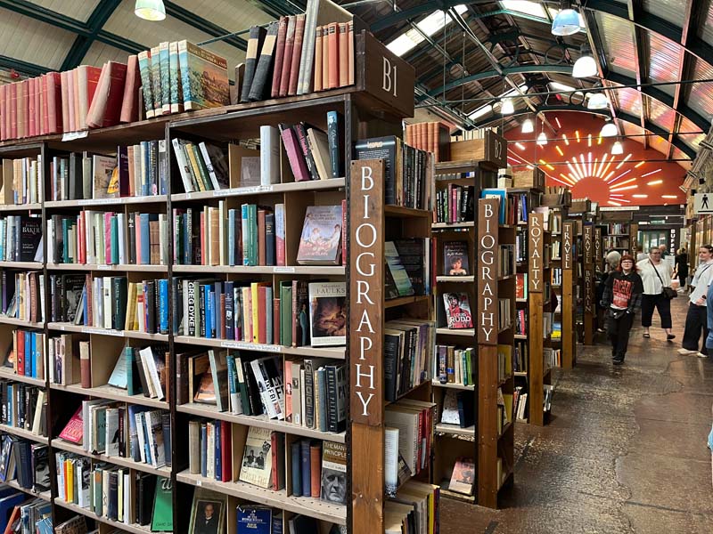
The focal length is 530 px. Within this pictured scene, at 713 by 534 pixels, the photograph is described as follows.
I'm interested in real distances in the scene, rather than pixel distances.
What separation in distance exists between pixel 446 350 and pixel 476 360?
0.24 m

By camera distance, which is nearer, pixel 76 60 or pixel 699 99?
pixel 76 60

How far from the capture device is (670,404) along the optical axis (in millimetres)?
6086

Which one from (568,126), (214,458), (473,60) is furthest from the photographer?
(568,126)

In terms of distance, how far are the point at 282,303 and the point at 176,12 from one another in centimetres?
617

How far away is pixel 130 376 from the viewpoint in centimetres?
291

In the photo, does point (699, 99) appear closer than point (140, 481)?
No

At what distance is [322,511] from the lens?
7.58 ft

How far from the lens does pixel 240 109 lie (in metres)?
2.46

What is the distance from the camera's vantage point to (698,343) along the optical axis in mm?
9141

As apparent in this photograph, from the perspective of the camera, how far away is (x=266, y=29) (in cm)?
241

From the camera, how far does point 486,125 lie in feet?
63.2

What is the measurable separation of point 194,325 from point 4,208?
5.61 ft

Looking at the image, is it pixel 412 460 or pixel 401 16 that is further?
pixel 401 16

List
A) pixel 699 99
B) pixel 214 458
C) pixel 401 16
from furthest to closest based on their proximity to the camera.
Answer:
pixel 699 99 → pixel 401 16 → pixel 214 458

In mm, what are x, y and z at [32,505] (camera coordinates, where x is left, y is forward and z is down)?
(2091, 3439, 1545)

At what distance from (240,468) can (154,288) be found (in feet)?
3.38

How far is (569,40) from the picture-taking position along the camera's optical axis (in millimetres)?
11141

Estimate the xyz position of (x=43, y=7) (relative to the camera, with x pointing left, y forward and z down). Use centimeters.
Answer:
(358, 608, -297)

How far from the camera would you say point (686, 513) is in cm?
368

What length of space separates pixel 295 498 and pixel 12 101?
9.63 feet

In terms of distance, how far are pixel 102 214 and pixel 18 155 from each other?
1115 millimetres

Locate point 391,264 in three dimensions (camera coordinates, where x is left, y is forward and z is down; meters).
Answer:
(-0.16, 2.38, -0.01)
